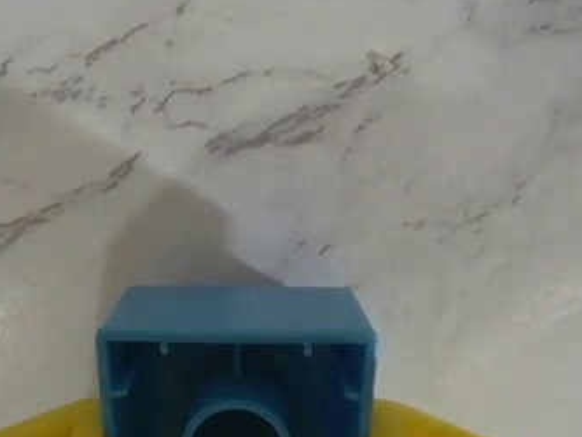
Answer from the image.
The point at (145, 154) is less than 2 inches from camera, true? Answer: no
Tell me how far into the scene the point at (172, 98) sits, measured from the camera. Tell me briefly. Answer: It's roughly 3.7 inches from the lens.
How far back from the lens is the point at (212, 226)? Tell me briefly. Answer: 3.9 inches, roughly.
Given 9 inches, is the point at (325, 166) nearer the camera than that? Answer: yes
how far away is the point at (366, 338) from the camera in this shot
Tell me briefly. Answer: Close to 3.0 inches.
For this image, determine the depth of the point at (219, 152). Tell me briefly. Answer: Depth: 3.8 inches.
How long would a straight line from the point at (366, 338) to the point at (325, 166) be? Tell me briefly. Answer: Looks like 1.2 inches.
